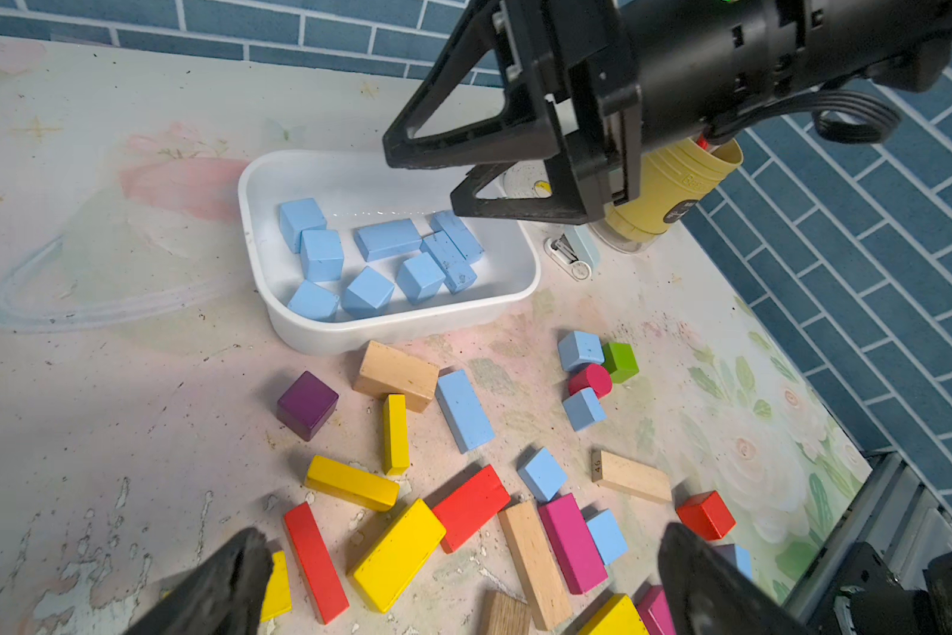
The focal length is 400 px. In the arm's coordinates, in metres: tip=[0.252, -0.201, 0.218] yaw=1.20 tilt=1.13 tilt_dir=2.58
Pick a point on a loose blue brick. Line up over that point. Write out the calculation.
Loose blue brick: at (464, 410)
Spot straight below the gripper: (341, 577)
Error right in the image ≈ 0.081 m
Error up in the image ≈ 0.110 m
Image right, in the arm's axes = (cos(yaw), sin(yaw)) = (cos(1.20), sin(1.20)) = (0.362, 0.932)
Image up, in the arm's axes = (-sin(yaw), cos(yaw)) = (-0.932, 0.362)
Move = error right × image right + error up × image up = 0.081 × (0.362, 0.932) + 0.110 × (-0.932, 0.362) = (-0.073, 0.115) m
Goal = tip + move = (0.252, -0.201) + (-0.073, 0.115) = (0.179, -0.086) m
Distance to move = √((-0.073)² + 0.115²) = 0.136 m
Lined up already (within 0.02 m)? 0.136 ≥ 0.02, so no
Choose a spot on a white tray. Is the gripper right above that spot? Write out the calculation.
White tray: at (397, 328)
Spot straight below the gripper: (341, 577)
Error right in the image ≈ 0.014 m
Error up in the image ≈ 0.152 m
Image right, in the arm's axes = (cos(yaw), sin(yaw)) = (cos(1.20), sin(1.20)) = (0.362, 0.932)
Image up, in the arm's axes = (-sin(yaw), cos(yaw)) = (-0.932, 0.362)
Move = error right × image right + error up × image up = 0.014 × (0.362, 0.932) + 0.152 × (-0.932, 0.362) = (-0.137, 0.068) m
Goal = tip + move = (0.252, -0.201) + (-0.137, 0.068) = (0.115, -0.133) m
Distance to move = √((-0.137)² + 0.068²) = 0.153 m
Lined up (within 0.02 m)? 0.153 ≥ 0.02, so no
